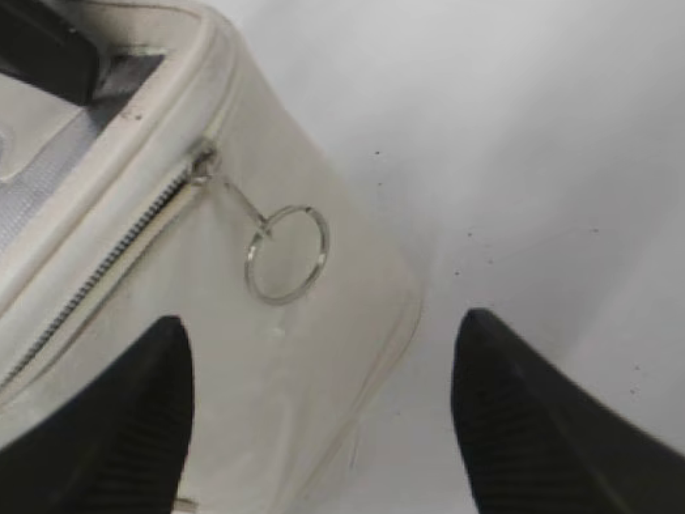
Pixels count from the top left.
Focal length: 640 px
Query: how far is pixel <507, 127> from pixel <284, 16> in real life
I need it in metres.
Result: around 0.167 metres
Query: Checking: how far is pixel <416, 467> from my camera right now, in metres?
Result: around 0.224 metres
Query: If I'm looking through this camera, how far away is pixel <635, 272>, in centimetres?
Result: around 22.7 centimetres
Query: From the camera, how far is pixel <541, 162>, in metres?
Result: around 0.264 metres
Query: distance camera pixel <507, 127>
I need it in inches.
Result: around 11.0 inches
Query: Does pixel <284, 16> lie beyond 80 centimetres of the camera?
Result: no
